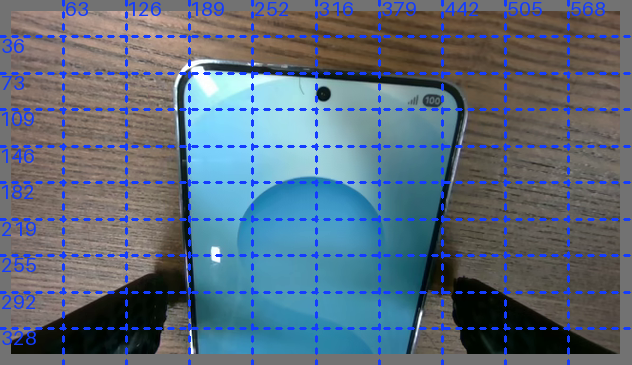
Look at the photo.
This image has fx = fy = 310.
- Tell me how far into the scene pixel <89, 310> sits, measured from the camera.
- 68 mm
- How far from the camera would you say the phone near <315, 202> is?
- 87 mm
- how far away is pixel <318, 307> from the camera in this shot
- 98 mm
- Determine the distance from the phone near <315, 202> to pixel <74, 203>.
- 70 mm
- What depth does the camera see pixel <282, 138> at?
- 81 mm
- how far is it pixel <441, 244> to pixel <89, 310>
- 95 mm
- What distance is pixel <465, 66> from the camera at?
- 81 mm
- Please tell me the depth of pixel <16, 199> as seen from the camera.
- 88 mm
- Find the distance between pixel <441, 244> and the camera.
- 96 mm
